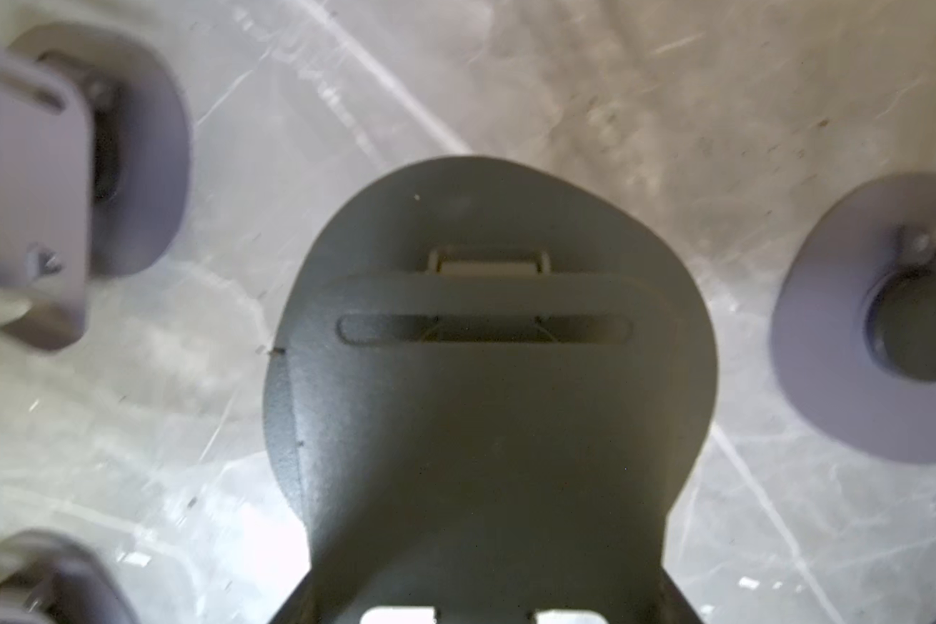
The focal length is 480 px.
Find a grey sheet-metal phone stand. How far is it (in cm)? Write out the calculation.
Location: (58, 121)
Opposite edges: (32, 347), (64, 23)
Apparent span = √((64 - 32)² + (347 - 23)²) = 326 px
Real span ≈ 10.7 cm
Depth = focal length × real span / apparent span = 480 × 10.7 / 326 = 15.8 cm
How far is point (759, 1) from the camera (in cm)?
14.5
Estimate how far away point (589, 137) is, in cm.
15.6
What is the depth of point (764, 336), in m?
0.158
